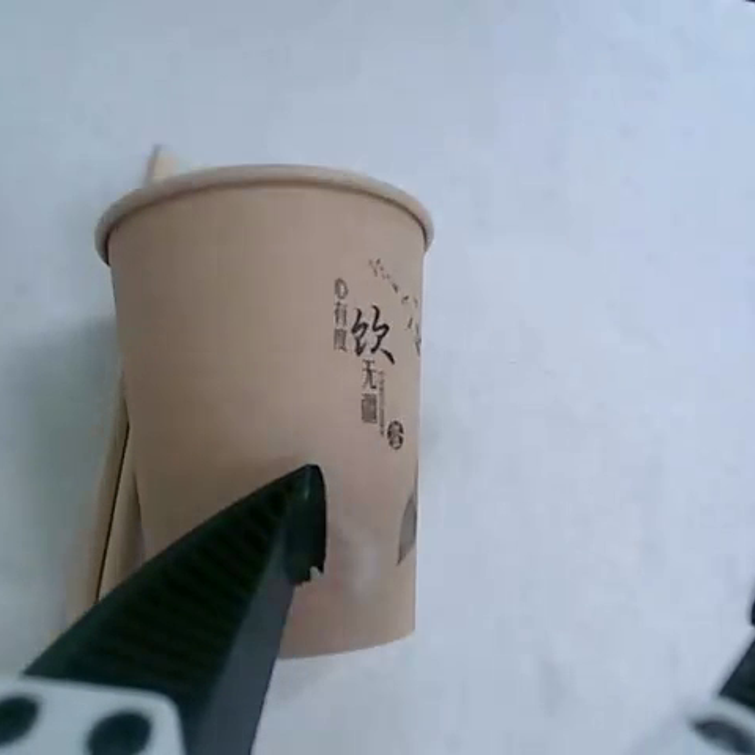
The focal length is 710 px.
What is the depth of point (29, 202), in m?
0.209
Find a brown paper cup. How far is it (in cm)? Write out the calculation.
Pixel: (268, 282)
Opposite edges: (129, 410), (417, 410)
Apparent size = 417 - 129 = 288 px
Physical size ≈ 5.8 cm
Distance = focal length · physical size / apparent size = 710 · 5.8 / 288 = 14.3 cm
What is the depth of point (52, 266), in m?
0.204
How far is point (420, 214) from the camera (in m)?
0.149
